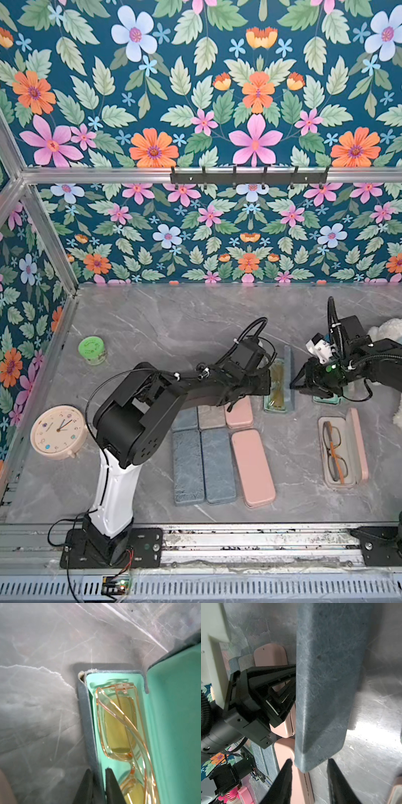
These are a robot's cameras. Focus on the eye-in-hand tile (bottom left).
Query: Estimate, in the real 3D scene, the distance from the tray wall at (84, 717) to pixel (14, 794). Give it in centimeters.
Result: 6.6 centimeters
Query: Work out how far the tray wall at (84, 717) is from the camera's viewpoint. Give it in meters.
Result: 0.103 meters
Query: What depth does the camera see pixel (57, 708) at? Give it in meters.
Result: 0.099 meters
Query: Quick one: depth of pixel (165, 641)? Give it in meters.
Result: 0.161 meters
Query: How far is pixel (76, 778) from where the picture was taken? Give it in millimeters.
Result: 98 millimeters
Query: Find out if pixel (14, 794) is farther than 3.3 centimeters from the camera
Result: yes
